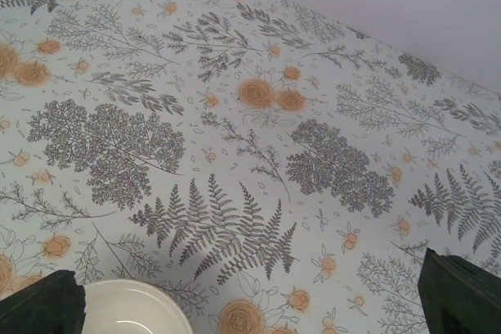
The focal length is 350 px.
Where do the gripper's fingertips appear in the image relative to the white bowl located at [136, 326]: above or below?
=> above
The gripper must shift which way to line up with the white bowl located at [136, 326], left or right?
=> left
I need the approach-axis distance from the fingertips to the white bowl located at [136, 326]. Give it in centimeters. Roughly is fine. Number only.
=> 13
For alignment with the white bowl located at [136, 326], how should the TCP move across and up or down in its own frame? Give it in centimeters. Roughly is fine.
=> left: 9, then down: 17
